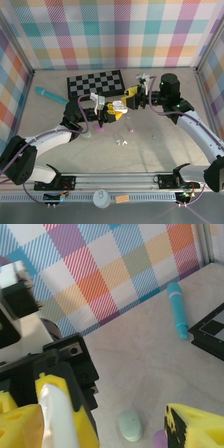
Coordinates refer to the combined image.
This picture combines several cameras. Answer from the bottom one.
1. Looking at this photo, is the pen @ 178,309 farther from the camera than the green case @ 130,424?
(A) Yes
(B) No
A
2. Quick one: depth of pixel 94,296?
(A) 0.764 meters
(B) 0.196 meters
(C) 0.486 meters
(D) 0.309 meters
A
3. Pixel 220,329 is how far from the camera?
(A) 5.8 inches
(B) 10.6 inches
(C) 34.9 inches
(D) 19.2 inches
D
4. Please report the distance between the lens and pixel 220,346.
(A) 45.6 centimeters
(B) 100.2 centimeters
A
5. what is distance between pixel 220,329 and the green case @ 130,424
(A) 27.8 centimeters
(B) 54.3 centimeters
A
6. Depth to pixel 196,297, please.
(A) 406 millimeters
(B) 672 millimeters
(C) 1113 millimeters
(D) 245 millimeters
B
